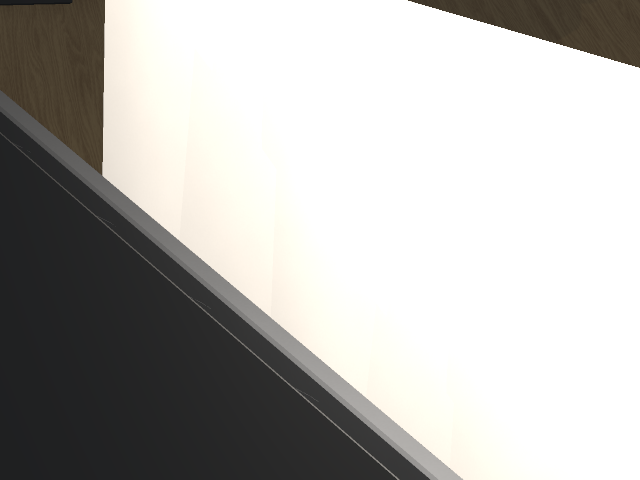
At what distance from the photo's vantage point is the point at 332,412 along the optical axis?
0.841m

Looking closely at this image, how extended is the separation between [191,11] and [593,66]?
191mm

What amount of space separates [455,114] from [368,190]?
2.25 inches

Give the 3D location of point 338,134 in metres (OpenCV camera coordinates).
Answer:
(0.007, -0.041, 1.152)

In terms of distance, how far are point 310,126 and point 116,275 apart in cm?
21.7

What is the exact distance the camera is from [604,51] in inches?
174.31

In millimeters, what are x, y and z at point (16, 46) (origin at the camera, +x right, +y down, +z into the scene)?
(-451, -287, 4374)

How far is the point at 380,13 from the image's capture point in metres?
1.122

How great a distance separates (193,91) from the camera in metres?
1.195

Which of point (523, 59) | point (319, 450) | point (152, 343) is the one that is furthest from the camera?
point (523, 59)

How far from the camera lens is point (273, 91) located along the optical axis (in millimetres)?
1168

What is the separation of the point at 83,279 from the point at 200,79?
0.222 m

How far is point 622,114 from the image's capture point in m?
1.065

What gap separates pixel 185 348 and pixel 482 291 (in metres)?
0.233

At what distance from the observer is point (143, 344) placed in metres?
0.951

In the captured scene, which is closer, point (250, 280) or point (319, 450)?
point (319, 450)

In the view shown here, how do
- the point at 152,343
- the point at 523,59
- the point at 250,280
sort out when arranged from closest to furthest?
1. the point at 152,343
2. the point at 523,59
3. the point at 250,280

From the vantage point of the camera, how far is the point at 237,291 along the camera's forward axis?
0.898m

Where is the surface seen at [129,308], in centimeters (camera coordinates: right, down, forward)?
(-6.2, 2.2, 95.6)

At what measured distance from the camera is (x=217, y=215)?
1.207 metres

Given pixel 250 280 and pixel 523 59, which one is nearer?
pixel 523 59

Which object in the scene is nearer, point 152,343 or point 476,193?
point 152,343

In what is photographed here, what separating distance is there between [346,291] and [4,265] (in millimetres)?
177
